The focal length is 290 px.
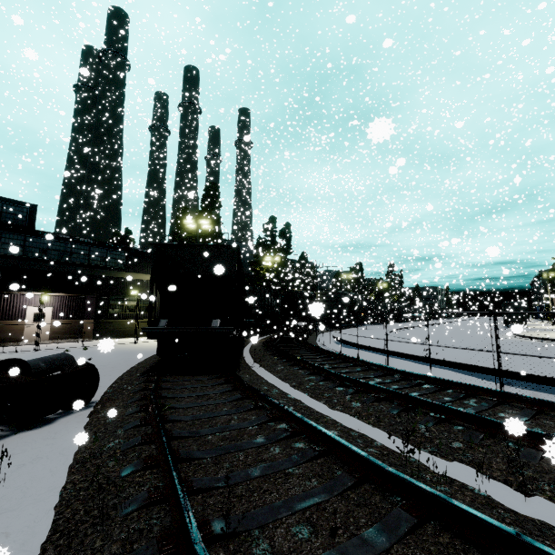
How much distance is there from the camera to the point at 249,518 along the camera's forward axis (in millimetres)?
2789

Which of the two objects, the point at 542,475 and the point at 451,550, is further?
the point at 542,475

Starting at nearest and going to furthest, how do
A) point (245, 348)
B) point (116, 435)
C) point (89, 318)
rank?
point (116, 435) < point (245, 348) < point (89, 318)

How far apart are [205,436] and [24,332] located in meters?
23.5

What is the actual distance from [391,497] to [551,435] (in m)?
2.77

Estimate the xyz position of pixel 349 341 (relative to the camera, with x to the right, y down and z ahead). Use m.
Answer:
(5.04, 4.46, 20.43)

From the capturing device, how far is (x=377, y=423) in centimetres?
541

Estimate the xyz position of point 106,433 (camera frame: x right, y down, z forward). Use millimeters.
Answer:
(-2848, 2605, 4899)

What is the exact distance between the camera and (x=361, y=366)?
35.4 feet

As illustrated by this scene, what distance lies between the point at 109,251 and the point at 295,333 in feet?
57.7

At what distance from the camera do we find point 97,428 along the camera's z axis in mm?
5199

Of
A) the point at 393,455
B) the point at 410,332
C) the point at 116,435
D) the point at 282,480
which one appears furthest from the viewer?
the point at 410,332

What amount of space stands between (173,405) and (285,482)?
138 inches

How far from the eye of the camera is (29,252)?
20.0 meters

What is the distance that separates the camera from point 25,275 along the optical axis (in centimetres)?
1963

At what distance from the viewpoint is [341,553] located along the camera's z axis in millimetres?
2376

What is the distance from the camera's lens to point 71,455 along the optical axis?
14.0 feet

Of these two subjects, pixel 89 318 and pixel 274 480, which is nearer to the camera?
pixel 274 480

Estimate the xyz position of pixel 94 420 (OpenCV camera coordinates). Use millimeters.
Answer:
(-3531, 2743, 5652)

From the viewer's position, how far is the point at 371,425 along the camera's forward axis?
5.38m

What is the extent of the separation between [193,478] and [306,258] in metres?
55.7

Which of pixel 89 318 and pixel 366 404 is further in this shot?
pixel 89 318

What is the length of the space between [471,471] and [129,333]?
84.6 ft
